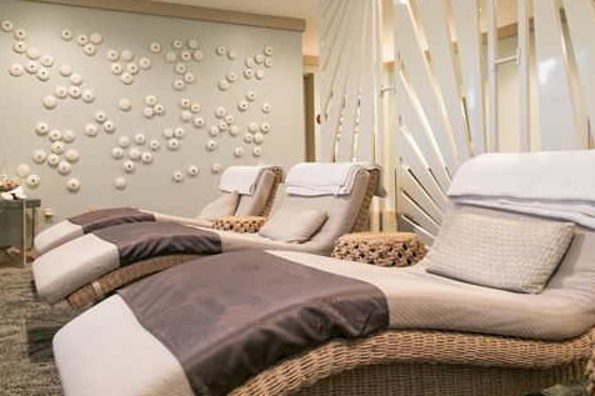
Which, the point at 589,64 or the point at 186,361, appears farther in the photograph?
the point at 589,64

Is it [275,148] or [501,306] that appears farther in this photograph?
[275,148]

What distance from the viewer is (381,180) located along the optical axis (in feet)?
10.3

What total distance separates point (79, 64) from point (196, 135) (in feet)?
4.38

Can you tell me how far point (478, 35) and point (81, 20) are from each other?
4.11 m

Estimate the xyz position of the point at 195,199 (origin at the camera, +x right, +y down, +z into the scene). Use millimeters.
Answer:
(-1099, 14, 5771)

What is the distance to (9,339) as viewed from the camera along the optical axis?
7.93 feet

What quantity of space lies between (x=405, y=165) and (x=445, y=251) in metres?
1.24

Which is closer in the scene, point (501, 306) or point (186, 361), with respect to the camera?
point (186, 361)

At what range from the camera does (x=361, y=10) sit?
3645mm

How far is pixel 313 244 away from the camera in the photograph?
2.98m

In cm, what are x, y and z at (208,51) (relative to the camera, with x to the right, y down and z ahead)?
(-97, -159, 584)

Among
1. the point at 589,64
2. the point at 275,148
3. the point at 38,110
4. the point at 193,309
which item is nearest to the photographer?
the point at 193,309

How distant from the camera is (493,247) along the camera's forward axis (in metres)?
1.83

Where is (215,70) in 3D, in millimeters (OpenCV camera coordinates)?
(-897, -1396, 5880)

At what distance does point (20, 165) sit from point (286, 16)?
3259mm

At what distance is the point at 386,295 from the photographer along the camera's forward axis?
4.16 feet

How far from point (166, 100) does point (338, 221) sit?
328cm

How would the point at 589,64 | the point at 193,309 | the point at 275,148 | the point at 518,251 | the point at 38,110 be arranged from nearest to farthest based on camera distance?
the point at 193,309 → the point at 518,251 → the point at 589,64 → the point at 38,110 → the point at 275,148

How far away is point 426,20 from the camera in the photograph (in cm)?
296

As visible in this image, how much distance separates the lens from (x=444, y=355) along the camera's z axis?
131 centimetres

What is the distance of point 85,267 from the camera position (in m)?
2.18

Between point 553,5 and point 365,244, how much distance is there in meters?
1.28
